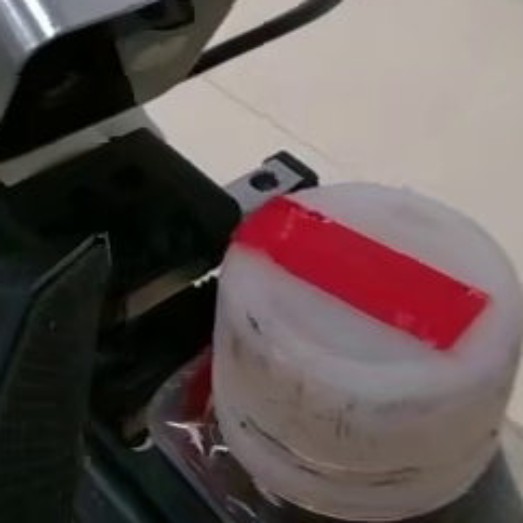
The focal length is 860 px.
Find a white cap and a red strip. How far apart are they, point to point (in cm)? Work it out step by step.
White cap: at (361, 422), depth: about 9.4 cm
Red strip: at (381, 282), depth: about 10.2 cm
Gap in the image plane: about 1.5 cm
Depth gap = 10.2 - 9.4 = 0.8 cm
Distance = sqrt(gap in the image plane^2 + depth gap^2) = sqrt(1.5^2 + 0.8^2) = 1.7 cm
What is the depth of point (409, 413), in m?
0.094
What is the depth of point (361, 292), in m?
0.101
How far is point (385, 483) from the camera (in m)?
0.099
